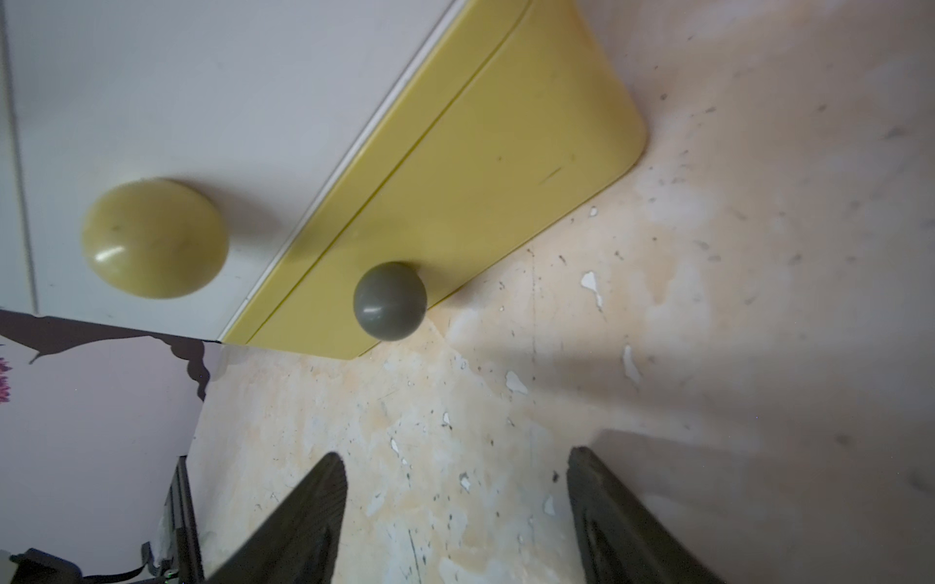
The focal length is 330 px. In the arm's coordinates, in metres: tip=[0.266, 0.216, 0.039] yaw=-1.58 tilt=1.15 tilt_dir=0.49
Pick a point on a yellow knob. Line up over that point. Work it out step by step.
Yellow knob: at (154, 234)
Spot straight below the gripper: (519, 470)
Gap right in the image ≈ -0.018 m
Gap up in the image ≈ 0.046 m
Image right, in the arm's axes = (cos(yaw), sin(yaw)) = (cos(-1.58), sin(-1.58)) = (-0.009, -1.000)
Image up, in the arm's axes = (-sin(yaw), cos(yaw)) = (1.000, -0.009)
Move = gap right · image right + gap up · image up = -0.018 · (-0.009, -1.000) + 0.046 · (1.000, -0.009) = (0.046, 0.018) m
Target = tip + move = (0.266, 0.216) + (0.046, 0.018) = (0.312, 0.234) m
Length of the move = √(0.046² + 0.018²) = 0.049 m
Already lined up (within 0.02 m)? 0.049 ≥ 0.02, so no
